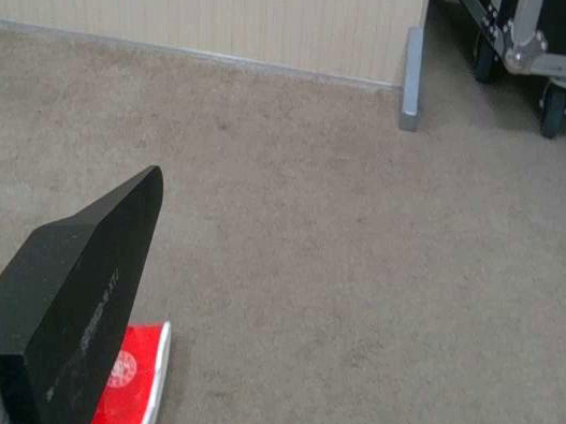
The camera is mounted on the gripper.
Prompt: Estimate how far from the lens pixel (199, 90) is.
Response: 101.4 centimetres, roughly.

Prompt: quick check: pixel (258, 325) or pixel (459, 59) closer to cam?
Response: Going with pixel (258, 325).

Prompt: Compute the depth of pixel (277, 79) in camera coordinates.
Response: Pixel (277, 79) sits about 107.0 centimetres away.

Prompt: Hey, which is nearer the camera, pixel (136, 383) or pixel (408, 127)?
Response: It's pixel (136, 383).

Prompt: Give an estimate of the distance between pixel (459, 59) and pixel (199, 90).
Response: I'd say 63.2 centimetres.

